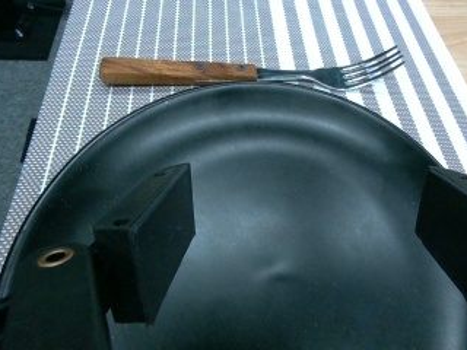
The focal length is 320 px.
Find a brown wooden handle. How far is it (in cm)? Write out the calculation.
Position in the image: (123, 70)
Edge pixels: (101, 70), (256, 70)
Size in pixels = 256 − 101 = 155 px
Real size ≈ 9.6 cm
Distance = focal length × real size ÷ size in pixels = 320 × 9.6 ÷ 155 = 19.8 cm
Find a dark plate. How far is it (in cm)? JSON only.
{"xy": [310, 273], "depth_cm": 15.7}
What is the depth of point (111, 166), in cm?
15.8
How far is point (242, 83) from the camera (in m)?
0.187
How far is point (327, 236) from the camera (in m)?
0.167
